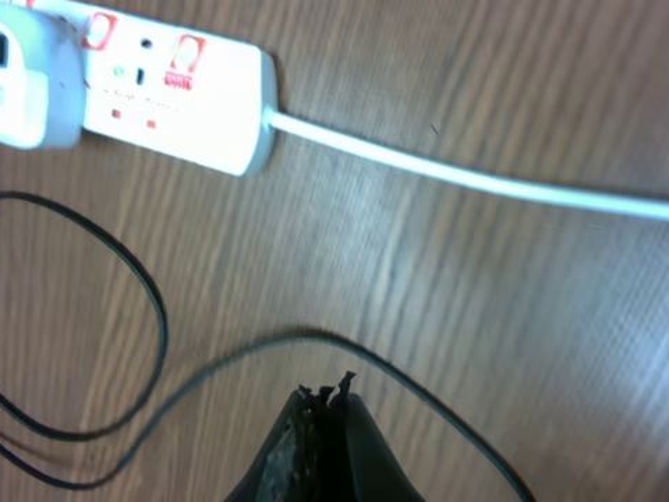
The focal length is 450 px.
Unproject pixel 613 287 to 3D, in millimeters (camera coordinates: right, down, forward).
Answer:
(143, 19, 230)

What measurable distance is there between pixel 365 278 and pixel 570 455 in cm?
15.1

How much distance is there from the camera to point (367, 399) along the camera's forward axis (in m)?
0.272

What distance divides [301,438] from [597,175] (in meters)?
0.214

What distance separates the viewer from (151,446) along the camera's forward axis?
0.315m

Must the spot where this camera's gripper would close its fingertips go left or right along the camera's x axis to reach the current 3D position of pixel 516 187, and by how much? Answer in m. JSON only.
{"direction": "right", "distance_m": 0.090}

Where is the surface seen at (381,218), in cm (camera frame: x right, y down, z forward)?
(2.6, -1.8, 25.0)

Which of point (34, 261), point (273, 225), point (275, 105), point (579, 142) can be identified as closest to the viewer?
point (579, 142)

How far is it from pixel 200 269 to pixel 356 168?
11.6cm

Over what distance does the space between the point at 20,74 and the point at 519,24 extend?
24.3 cm

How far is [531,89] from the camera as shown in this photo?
0.727 ft

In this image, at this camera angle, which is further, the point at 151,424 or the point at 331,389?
the point at 151,424

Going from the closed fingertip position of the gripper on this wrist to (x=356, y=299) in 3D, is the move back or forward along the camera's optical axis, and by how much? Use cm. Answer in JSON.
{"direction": "forward", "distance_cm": 16.7}

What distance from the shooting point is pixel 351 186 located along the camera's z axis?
9.84 inches

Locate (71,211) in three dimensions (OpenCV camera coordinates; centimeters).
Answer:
(-17.0, -2.6, 29.2)

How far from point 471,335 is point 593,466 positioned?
10.0 cm

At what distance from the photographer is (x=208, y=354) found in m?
0.291

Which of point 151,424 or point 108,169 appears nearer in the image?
point 108,169

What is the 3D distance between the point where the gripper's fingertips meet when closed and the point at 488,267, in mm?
171

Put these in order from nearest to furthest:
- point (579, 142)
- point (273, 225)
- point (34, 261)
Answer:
point (579, 142) < point (273, 225) < point (34, 261)

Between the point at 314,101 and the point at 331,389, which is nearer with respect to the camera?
the point at 314,101

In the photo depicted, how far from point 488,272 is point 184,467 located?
0.795 feet

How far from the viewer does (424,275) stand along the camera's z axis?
0.822 feet

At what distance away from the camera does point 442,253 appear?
24.6cm

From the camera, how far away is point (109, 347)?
0.307 metres

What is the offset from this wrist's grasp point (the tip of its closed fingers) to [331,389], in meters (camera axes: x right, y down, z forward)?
(-0.002, 0.050, 0.179)

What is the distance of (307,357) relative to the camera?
0.905 feet
